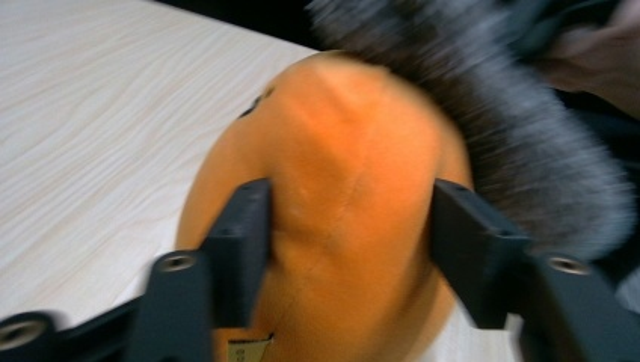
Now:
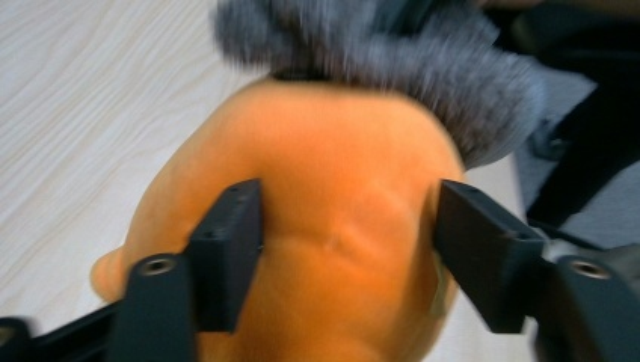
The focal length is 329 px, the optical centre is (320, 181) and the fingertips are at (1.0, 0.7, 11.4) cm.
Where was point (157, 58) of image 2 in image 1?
[175, 125]
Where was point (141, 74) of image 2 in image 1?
[155, 141]
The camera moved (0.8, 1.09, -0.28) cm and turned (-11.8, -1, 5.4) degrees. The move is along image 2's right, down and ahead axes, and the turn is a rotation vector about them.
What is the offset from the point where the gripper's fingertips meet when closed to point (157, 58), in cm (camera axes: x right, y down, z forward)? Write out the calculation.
Same point in image 1: (175, 125)
Lens distortion: small, but there's too little parallax to triangulate reliably
Depth ≈ 26.4 cm
Right of the camera ≈ -13.2 cm
Down from the camera ≈ -10.0 cm
Offset = (right, down, depth) - fingertips = (-13.2, -10.0, 26.4) - (1.0, 0.7, 11.4) = (-14.2, -10.7, 15.0) cm
If I closed now, would that point be between the fingertips? no
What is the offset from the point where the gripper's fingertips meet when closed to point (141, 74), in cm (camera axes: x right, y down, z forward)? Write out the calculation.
Same point in image 1: (155, 141)
Lens distortion: small
Corrected for the turn = (155, 141) rotated by (11.8, 1, -5.4) degrees = (149, 87)
Disparity in y = 87 - 74 = 13 px
Pixels from centre = 87 - 181 = -94 px
Depth = (focal length * move down - pixels from centre * move ahead) / disparity = (329 * 1.09 - (-94) * (-0.28)) / 13 = (358.61 - 26.32) / 13 = 332.29 / 13 = 25.6 cm
Right of the camera ≈ -14.1 cm
Down from the camera ≈ -8.4 cm
Offset = (right, down, depth) - fingertips = (-14.1, -8.4, 25.6) - (1.0, 0.7, 11.4) = (-15.1, -9.1, 14.2) cm
If I closed now, would that point be between the fingertips? no
